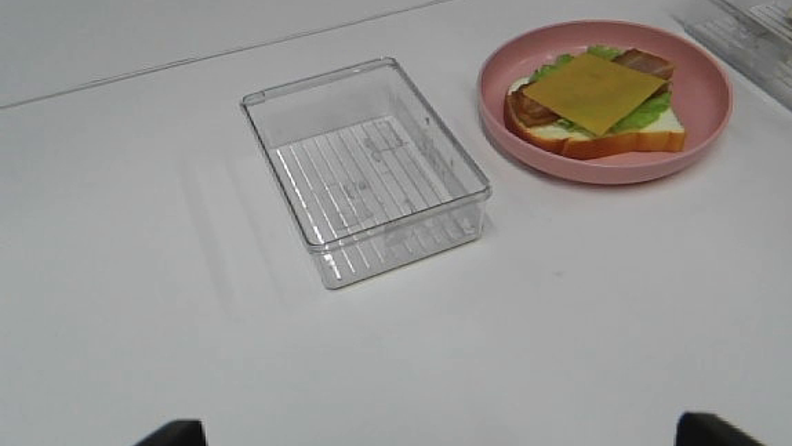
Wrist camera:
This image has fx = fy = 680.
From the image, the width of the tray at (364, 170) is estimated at 13.8 centimetres.
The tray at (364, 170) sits 55.5 centimetres from the camera.
